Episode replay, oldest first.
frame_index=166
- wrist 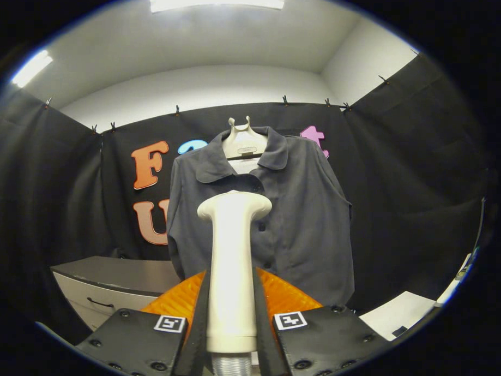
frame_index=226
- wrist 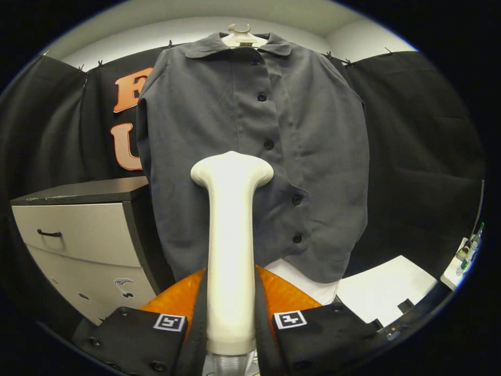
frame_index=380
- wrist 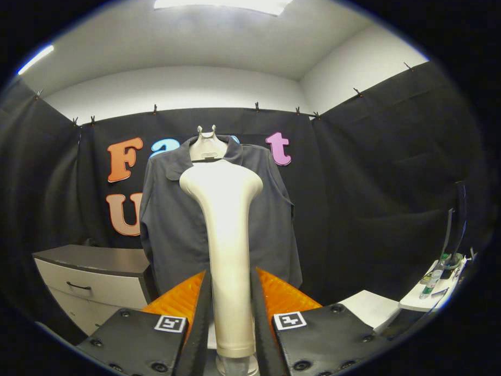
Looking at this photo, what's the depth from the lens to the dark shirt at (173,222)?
42.3 centimetres
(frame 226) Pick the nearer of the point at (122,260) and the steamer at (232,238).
The steamer at (232,238)
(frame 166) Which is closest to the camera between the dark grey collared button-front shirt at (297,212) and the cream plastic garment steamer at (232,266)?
The cream plastic garment steamer
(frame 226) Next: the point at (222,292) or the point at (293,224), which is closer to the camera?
The point at (222,292)
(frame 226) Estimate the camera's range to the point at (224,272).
11.3 centimetres
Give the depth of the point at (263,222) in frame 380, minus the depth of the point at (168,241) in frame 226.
22.5 centimetres
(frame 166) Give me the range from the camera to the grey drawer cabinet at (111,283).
30.4 centimetres
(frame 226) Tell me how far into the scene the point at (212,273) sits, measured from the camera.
11.5 centimetres
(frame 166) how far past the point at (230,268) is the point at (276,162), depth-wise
28.6 centimetres
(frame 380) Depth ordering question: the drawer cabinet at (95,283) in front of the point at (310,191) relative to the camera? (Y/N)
Y
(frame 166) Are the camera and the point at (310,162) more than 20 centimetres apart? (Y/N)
Y
